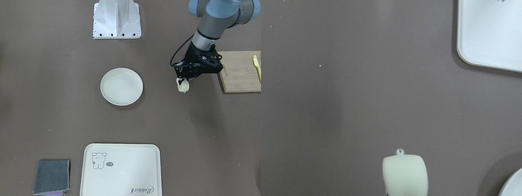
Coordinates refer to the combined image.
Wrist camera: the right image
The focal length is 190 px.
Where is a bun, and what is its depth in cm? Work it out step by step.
Location: (406, 176)
Opposite edges: (382, 172), (426, 172)
Size in pixels = 426 - 382 = 44 px
True size ≈ 3.3 cm
Depth = focal length × true size / size in pixels = 190 × 3.3 / 44 = 14.2 cm
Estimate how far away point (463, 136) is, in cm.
34.0
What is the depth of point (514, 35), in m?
0.408
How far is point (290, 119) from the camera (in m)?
0.304
